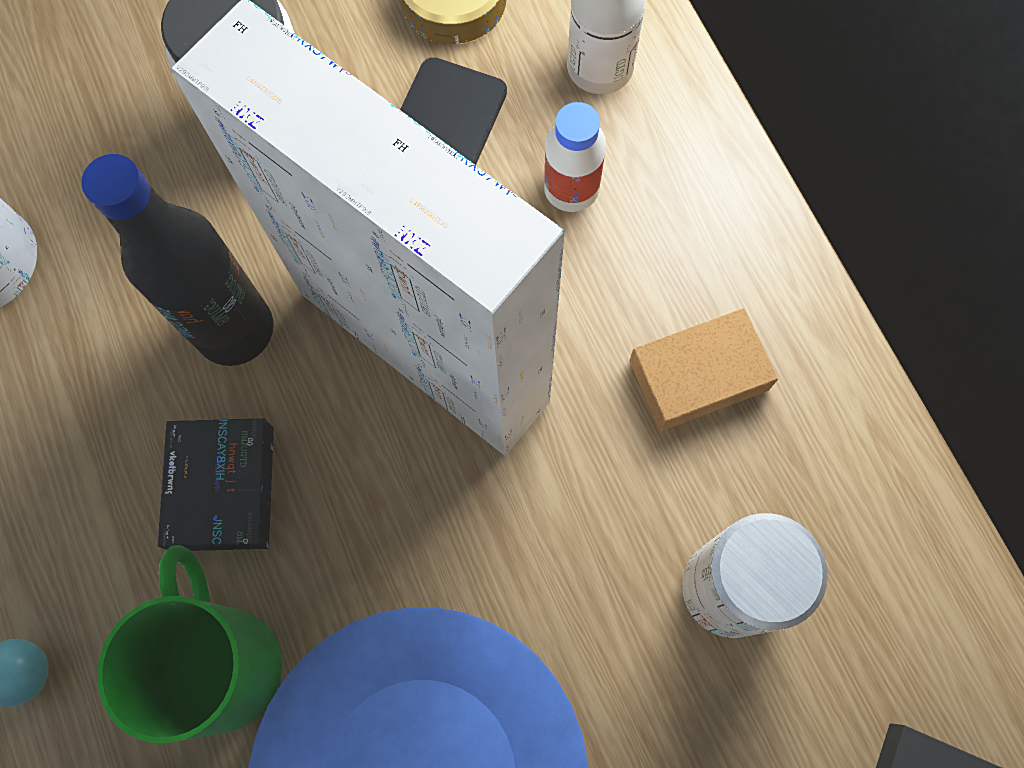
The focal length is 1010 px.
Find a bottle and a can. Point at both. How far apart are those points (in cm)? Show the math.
Bottle: pixel (180, 264), depth ≈ 59.2 cm
Can: pixel (755, 577), depth ≈ 57.3 cm
Gap in the image plane ≈ 37.7 cm
Depth gap = 59.2 - 57.3 = 1.9 cm
Distance = √(gap in the image plane² + depth gap²) = √(37.7² + 1.9²) = 37.7 cm
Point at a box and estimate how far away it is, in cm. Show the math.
Location: (702, 369)
Edges: (642, 391), (762, 346)
Size in pixels = √((762 - 642)² + (391 - 346)²) = 128 px
Real size ≈ 9.0 cm
Distance from the camera = focal length × real size / size in pixels = 1010 × 9.0 / 128 = 71.0 cm
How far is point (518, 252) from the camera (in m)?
0.446
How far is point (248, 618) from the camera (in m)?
0.654
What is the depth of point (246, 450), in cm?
69.3
